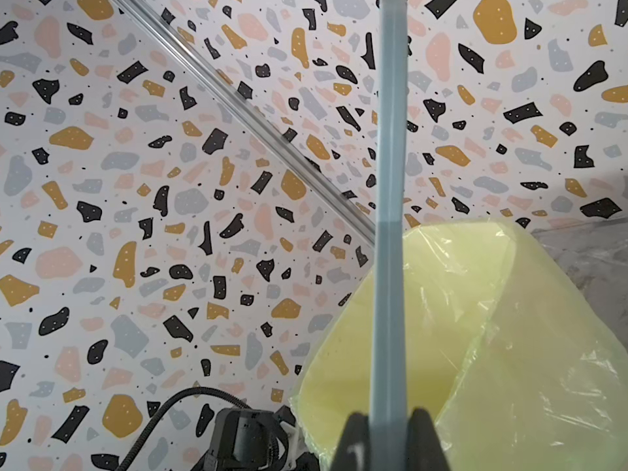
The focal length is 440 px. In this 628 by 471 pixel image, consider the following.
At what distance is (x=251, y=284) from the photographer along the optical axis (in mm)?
960

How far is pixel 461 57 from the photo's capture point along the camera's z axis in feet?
1.850

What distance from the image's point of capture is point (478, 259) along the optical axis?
39.9 cm

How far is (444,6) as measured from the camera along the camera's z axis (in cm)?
52.3

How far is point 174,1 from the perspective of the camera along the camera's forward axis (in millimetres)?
844

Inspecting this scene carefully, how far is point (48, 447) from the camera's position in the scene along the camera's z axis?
2.664ft

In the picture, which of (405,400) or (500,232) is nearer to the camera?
(405,400)

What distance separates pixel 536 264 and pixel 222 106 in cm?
80.9

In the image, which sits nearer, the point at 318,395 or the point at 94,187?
the point at 318,395

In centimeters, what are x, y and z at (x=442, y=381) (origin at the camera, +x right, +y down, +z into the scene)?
(14.0, 14.4, 47.2)

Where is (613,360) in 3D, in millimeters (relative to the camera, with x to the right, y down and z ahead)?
(188, 74, 258)

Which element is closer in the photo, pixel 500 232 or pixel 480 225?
pixel 500 232

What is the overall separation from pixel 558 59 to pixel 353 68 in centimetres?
32.7

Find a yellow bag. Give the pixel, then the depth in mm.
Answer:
[517, 371], 269 mm

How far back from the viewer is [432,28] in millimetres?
556

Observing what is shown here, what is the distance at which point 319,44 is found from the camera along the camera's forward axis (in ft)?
2.323

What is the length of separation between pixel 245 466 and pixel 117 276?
439mm

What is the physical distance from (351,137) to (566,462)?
0.671 metres
